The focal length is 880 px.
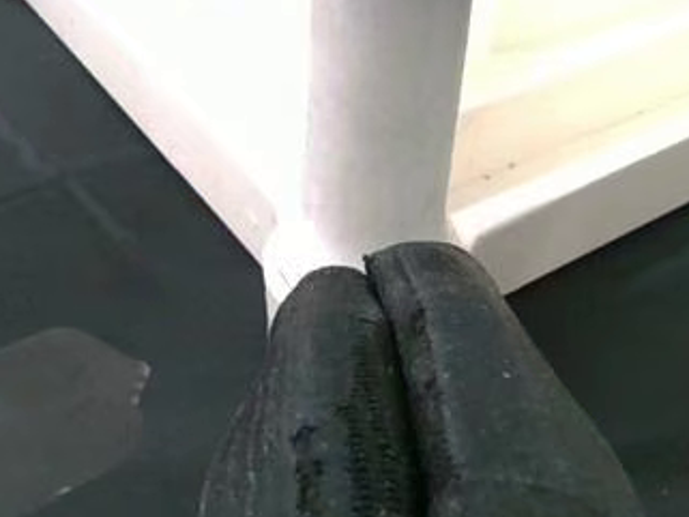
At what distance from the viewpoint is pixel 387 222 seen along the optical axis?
7.68 inches

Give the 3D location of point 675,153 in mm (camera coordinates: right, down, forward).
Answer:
(115, -37, 305)

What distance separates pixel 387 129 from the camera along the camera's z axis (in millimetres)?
185

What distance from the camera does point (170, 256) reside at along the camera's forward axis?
29.5 cm

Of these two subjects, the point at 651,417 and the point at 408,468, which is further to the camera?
the point at 651,417

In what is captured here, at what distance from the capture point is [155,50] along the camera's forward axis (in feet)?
1.076

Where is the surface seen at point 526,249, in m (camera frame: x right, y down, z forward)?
(0.057, -0.003, 0.276)

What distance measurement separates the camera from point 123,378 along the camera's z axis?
254 millimetres

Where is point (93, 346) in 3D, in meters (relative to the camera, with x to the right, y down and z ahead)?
(-0.075, 0.026, 0.263)

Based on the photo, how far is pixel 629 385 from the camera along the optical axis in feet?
0.889

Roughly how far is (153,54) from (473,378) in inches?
11.11

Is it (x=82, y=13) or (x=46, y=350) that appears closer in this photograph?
(x=46, y=350)

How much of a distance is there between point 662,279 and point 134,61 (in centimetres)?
20.9

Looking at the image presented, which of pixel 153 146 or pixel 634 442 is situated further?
pixel 153 146

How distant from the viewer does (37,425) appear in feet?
0.787

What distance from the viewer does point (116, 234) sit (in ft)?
0.989

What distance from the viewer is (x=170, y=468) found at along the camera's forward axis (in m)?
0.233

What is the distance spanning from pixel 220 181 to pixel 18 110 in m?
0.117

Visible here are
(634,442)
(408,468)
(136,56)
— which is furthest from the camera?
(136,56)

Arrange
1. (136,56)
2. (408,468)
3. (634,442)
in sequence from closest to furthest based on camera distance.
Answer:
(408,468) → (634,442) → (136,56)

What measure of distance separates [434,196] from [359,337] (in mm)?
125

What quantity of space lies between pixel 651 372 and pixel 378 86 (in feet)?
0.487

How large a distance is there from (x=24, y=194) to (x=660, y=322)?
22.6 centimetres
